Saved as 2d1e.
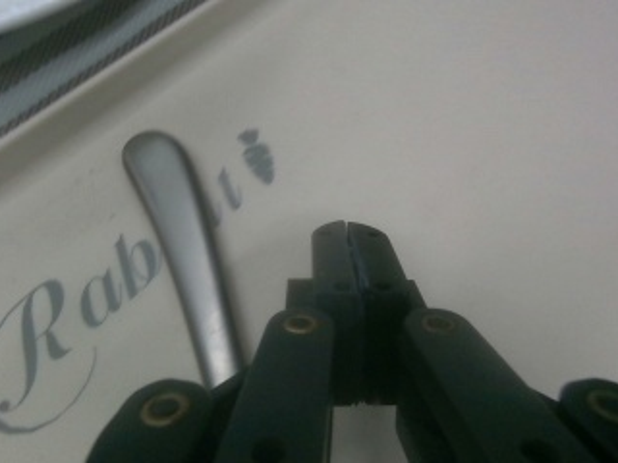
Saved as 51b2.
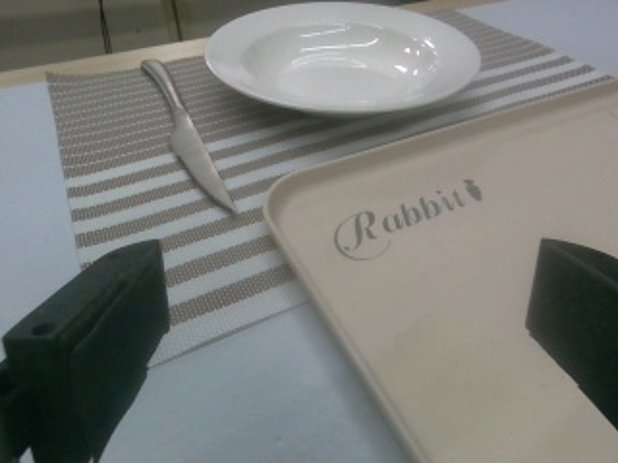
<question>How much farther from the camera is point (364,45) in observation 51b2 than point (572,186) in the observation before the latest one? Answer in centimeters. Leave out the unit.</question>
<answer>25.2</answer>
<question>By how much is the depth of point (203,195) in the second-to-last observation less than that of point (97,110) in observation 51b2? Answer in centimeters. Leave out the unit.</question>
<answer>19.3</answer>
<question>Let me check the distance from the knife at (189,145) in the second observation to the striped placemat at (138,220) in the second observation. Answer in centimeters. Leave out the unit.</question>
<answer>7.5</answer>
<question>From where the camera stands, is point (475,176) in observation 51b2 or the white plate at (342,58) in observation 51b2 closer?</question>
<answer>point (475,176) in observation 51b2</answer>
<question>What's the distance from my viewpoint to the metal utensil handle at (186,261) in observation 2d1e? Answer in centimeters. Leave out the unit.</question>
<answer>11.6</answer>
